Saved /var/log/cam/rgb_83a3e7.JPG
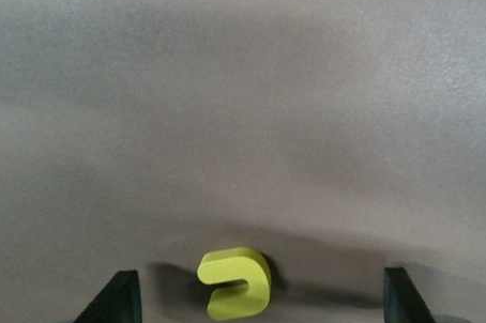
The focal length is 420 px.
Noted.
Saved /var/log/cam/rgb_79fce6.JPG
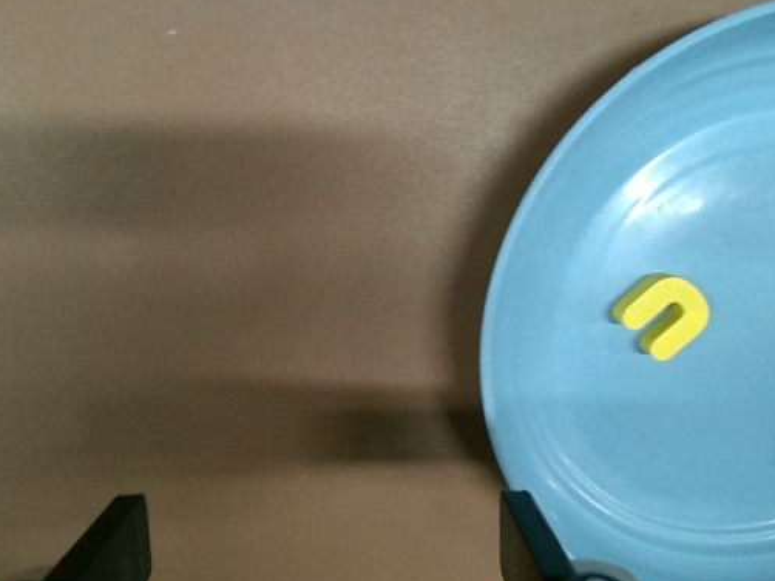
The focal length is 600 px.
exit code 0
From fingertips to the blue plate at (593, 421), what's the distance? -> 9.5 centimeters
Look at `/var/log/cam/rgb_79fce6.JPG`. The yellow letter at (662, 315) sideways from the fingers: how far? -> right 10.7 centimeters
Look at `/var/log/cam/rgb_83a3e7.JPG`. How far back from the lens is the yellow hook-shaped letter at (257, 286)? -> 14.6 centimeters
